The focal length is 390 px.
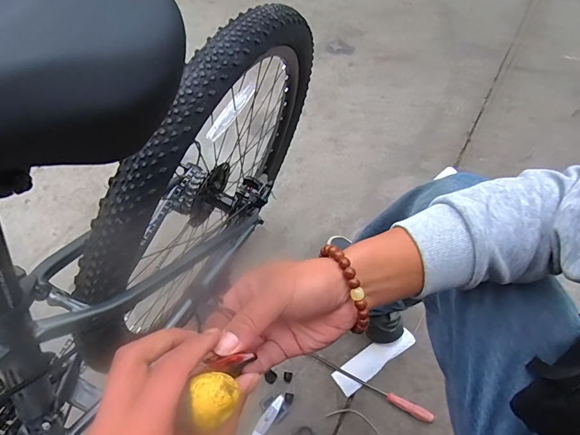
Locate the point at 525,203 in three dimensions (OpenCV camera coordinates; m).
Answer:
(0.219, -0.013, 0.362)

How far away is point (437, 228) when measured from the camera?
356mm

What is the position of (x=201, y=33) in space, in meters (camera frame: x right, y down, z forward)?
(-0.364, -0.760, 1.654)

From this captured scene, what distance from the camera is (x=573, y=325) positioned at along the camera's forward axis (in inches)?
16.72

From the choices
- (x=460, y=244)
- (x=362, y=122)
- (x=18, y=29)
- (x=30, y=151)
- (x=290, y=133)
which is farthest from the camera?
(x=362, y=122)

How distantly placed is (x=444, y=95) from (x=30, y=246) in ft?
4.56

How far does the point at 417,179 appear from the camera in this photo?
119.1 cm

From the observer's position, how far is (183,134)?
1.318 ft

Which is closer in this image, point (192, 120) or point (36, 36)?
point (36, 36)

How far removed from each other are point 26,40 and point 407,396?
888 mm

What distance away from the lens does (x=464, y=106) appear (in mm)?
1401

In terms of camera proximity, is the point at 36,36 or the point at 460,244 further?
the point at 460,244

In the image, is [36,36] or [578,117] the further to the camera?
[578,117]

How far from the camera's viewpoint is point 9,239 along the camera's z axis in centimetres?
102.3

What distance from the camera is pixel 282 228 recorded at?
107.0cm

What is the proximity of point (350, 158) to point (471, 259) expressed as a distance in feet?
3.01

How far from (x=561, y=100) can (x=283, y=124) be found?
3.633ft

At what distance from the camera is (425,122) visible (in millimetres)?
1336

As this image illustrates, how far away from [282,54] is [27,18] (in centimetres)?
47.2

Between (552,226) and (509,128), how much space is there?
112.8cm

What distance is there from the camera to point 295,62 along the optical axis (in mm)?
690

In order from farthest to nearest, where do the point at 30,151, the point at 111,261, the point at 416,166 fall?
the point at 416,166
the point at 111,261
the point at 30,151

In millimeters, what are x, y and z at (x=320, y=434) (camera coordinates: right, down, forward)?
(63, 450, 797)
